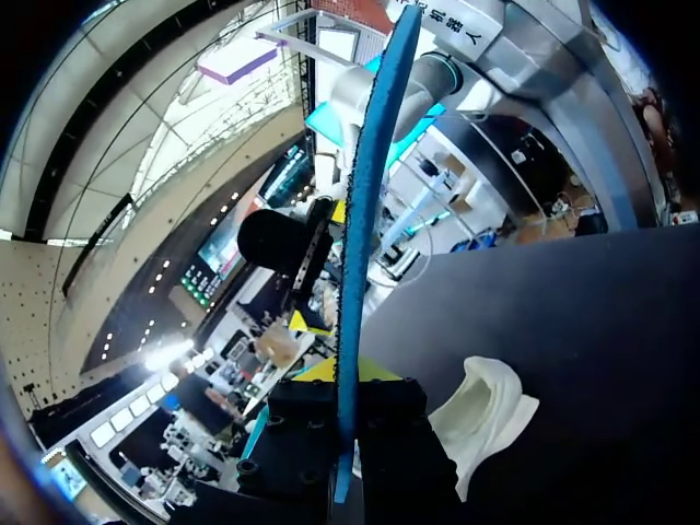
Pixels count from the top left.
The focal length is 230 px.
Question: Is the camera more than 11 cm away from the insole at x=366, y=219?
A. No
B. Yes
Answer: A. No

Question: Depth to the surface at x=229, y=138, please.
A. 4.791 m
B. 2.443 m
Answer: A. 4.791 m

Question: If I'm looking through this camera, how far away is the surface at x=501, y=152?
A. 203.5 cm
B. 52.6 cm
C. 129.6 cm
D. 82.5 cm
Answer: C. 129.6 cm

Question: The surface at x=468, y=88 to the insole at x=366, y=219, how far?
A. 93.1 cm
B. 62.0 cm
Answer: B. 62.0 cm

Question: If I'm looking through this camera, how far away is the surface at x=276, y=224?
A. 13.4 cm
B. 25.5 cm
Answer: B. 25.5 cm

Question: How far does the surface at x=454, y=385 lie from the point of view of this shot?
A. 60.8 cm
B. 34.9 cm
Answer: B. 34.9 cm

